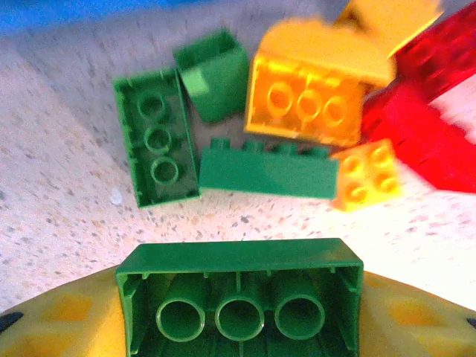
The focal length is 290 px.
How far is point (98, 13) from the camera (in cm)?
13.0
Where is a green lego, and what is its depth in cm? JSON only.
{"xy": [260, 297], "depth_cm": 7.8}
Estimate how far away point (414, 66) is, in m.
0.142
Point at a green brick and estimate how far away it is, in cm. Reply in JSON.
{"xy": [213, 65], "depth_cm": 12.9}
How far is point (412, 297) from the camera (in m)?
0.068
